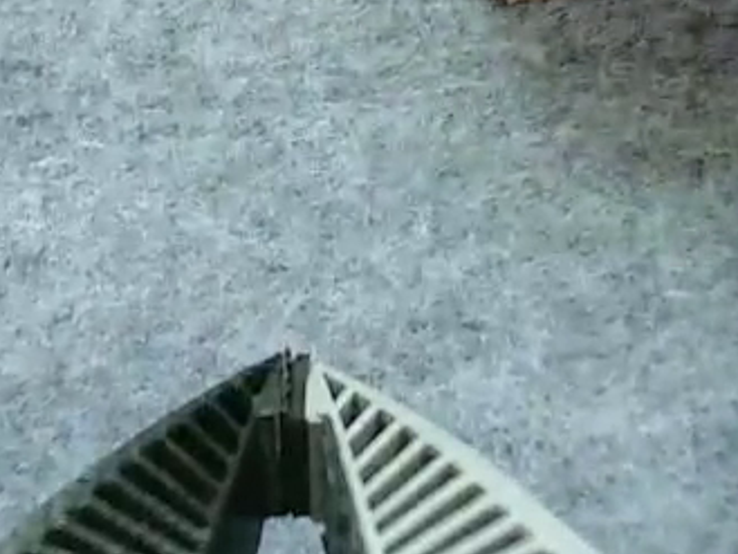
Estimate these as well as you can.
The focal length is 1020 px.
**How do the spot at pixel (279, 534) and the spot at pixel (263, 402) compare, which is closer to the camera? Reply in plain English.**
The nearer one is the spot at pixel (263, 402).

**How do the spot at pixel (526, 525) and the spot at pixel (635, 499) compare, which is closer to the camera? Reply in plain English.**
The nearer one is the spot at pixel (526, 525).

**At what distance from the camera does the spot at pixel (582, 5) appear? Round it. Reply in plain English.**
About 16 centimetres from the camera.

**Tell me how far it is between the spot at pixel (694, 319) and the spot at pixel (582, 5). Round it. Reply in plain English.**
The distance is about 5 centimetres.

**Estimate how far from the lens the spot at pixel (333, 34) is. Round it. Reply in plain English.**
That's 16 centimetres.

**How much distance lies between the spot at pixel (635, 499) and the spot at pixel (263, 402), point to point? Round it. Reply in plain English.**
approx 5 centimetres

**Estimate how far from the lens the spot at pixel (694, 319) is. Round it. Reply in plain English.**
Maybe 14 centimetres.

